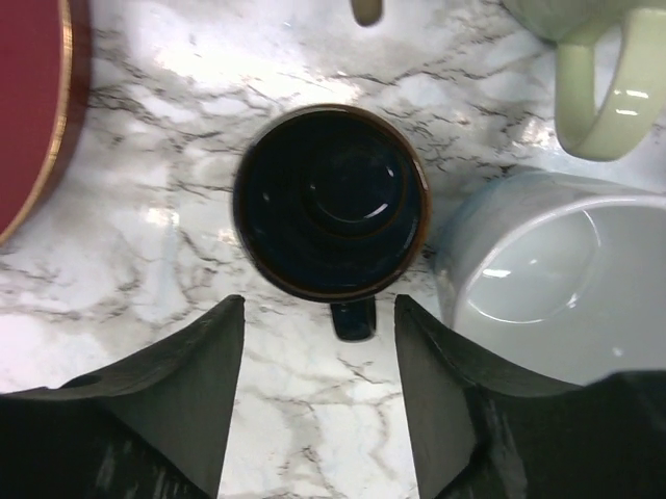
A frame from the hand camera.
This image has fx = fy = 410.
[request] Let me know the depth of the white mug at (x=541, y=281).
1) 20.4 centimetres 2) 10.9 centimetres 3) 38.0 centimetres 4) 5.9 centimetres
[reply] 1)
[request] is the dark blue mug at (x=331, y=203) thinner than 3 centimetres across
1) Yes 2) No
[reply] 2)
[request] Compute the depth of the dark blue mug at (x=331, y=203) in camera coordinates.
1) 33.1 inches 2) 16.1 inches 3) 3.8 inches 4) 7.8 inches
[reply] 4)
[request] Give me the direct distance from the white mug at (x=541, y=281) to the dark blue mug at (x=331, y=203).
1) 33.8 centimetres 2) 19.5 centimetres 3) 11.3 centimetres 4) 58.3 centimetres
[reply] 3)
